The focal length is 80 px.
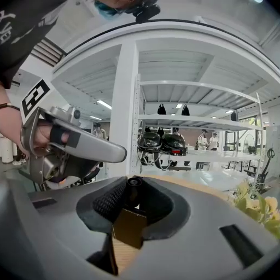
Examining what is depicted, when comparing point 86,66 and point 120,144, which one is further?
point 86,66

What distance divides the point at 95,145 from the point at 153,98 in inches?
56.03

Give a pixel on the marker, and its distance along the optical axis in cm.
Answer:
(134,190), 10.0 cm

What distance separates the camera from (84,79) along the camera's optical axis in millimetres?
1917

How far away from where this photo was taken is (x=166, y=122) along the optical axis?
3.811ft

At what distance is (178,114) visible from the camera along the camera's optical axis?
4.196 m

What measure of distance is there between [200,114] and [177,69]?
3988mm

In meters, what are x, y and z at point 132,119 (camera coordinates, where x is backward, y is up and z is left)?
(-0.881, 0.218, 0.080)

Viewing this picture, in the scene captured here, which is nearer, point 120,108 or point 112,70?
point 120,108

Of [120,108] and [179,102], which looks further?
[179,102]

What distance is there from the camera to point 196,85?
75.0 cm

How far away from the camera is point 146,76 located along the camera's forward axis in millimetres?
1990

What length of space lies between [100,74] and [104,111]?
3.389 metres

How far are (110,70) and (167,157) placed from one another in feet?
7.948

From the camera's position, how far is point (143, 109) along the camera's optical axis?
142.9 cm

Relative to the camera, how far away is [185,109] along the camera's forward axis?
51.87 inches

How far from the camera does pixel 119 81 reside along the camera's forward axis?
81.5 cm

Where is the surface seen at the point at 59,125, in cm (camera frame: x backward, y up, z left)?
(-8.0, 1.8, 10.6)
